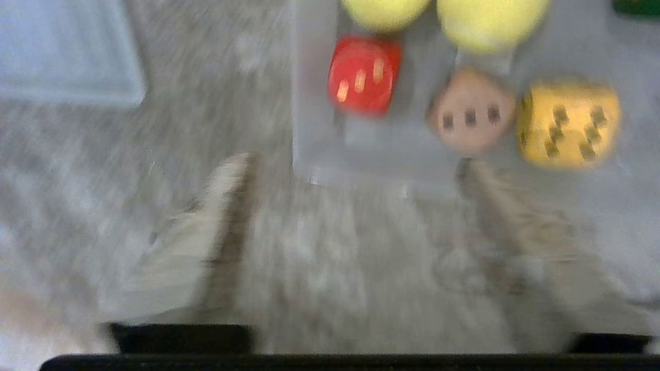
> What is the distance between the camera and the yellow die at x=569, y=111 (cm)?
The depth is 22.0 centimeters.
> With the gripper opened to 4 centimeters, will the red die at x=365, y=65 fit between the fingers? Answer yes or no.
no
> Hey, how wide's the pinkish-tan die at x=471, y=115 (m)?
0.053 meters or so.
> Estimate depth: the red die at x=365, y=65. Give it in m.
Roughly 0.245 meters.
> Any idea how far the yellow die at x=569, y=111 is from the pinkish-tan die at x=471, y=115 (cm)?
Close to 6.2 centimeters.
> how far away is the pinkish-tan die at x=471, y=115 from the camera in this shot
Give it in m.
Its depth is about 0.240 meters.
